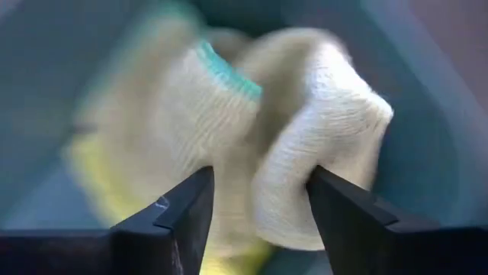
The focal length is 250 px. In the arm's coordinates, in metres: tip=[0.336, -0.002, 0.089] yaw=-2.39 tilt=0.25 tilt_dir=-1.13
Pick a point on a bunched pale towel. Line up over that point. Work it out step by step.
Bunched pale towel: pixel (305, 137)
Spot straight below the gripper: (267, 180)
Offset right in the image ~ 0.014 m
Offset up in the image ~ 0.019 m
Image right, in the arm's axes = (cos(yaw), sin(yaw)) = (cos(-2.39), sin(-2.39)) = (-0.731, -0.683)
Image up, in the arm's axes = (-sin(yaw), cos(yaw)) = (0.683, -0.731)
Move = offset right * image right + offset up * image up = 0.014 * (-0.731, -0.683) + 0.019 * (0.683, -0.731) = (0.003, -0.023) m
Target = tip + move = (0.336, -0.002) + (0.003, -0.023) = (0.339, -0.025) m
Length of the move = sqrt(0.003**2 + (-0.023)**2) = 0.023 m
Lined up before the move (within 0.02 m)? 0.023 >= 0.02, so no
